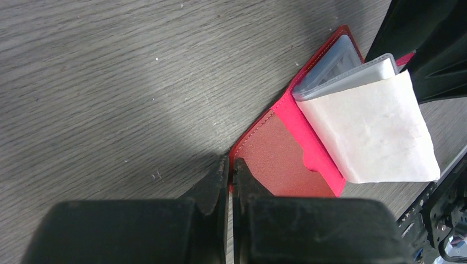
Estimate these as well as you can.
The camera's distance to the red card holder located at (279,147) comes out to 16.7 cm.
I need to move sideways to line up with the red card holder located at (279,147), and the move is 3.5 cm right.
